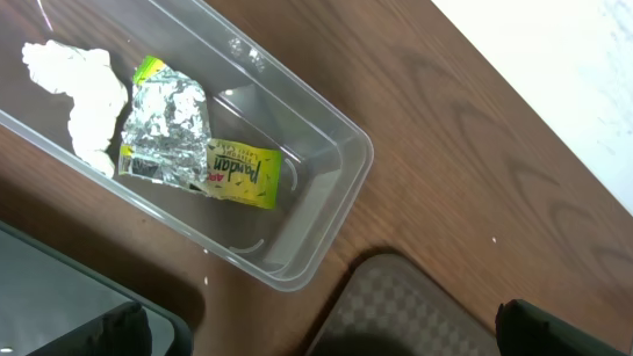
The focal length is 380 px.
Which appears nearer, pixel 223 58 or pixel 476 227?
pixel 223 58

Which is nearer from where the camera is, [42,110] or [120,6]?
[42,110]

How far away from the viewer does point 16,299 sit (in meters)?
0.26

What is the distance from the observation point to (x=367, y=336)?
0.36 meters

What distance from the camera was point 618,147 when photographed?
1.672 ft

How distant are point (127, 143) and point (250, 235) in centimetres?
12.5

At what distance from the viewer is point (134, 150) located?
0.963ft

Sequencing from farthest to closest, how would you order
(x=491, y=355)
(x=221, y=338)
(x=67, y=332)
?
(x=491, y=355)
(x=221, y=338)
(x=67, y=332)

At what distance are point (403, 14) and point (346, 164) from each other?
0.26m

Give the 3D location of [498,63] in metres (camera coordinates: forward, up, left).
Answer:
(0.508, 0.155, -0.246)

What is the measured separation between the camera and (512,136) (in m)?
0.51

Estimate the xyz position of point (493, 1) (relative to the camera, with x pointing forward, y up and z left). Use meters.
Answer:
(0.449, 0.210, -0.210)

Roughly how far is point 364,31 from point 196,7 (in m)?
0.23

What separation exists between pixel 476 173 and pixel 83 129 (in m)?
0.42

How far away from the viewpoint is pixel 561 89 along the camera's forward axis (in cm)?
48.9

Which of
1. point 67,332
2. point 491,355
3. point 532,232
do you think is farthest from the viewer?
point 532,232

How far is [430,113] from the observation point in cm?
45.2

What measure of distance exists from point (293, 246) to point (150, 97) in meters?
0.16

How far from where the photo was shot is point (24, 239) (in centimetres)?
26.8

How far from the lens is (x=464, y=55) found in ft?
1.62

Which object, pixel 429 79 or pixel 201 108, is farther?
pixel 429 79

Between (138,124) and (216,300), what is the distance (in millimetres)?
157

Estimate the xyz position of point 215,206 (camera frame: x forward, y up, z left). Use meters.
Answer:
(0.327, -0.025, 0.087)
